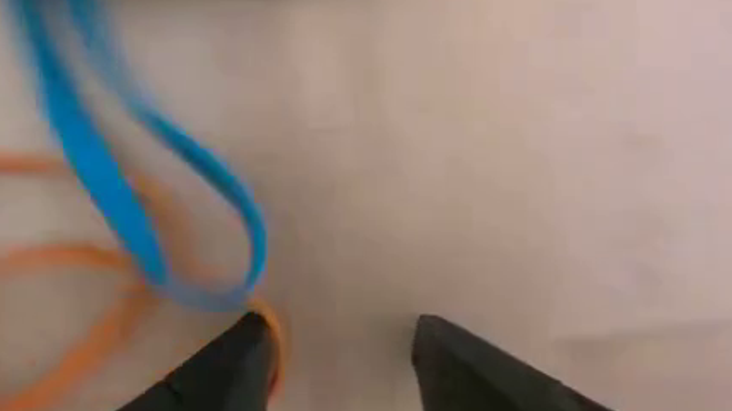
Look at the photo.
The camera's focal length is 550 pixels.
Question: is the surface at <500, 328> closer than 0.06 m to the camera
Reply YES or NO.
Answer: NO.

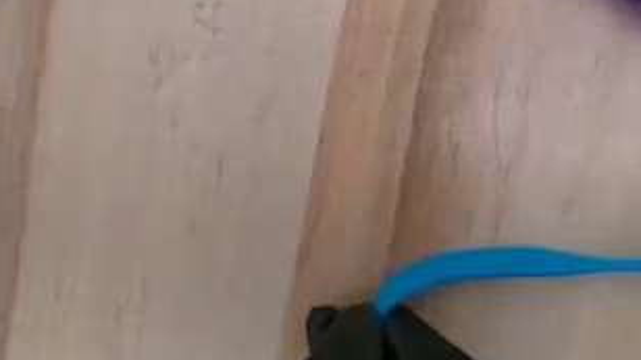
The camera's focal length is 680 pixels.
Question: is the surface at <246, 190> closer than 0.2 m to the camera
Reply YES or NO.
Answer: YES.

